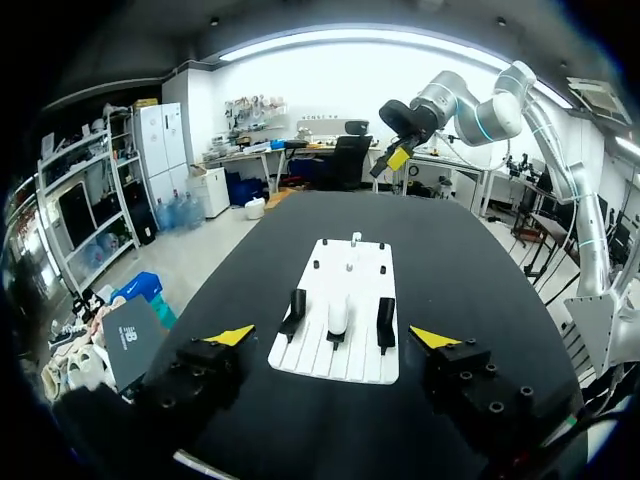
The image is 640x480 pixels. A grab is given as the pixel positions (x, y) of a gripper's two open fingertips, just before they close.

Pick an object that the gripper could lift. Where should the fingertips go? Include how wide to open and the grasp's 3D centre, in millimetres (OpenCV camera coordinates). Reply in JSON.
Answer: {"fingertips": [[319, 324], [355, 326]], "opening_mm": 44, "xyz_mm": [4, 91, 250]}

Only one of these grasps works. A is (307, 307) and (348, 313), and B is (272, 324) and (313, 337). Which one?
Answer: B

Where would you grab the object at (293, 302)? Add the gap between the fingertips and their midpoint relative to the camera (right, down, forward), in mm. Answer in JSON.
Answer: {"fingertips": [[282, 318], [310, 323]], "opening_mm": 40, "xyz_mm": [-52, 93, 272]}

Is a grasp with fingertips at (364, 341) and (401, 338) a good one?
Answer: Yes

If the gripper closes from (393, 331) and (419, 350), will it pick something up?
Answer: No

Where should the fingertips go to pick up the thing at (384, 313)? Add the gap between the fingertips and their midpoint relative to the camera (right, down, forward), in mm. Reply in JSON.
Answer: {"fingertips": [[367, 330], [399, 332]], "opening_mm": 42, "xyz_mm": [63, 103, 255]}

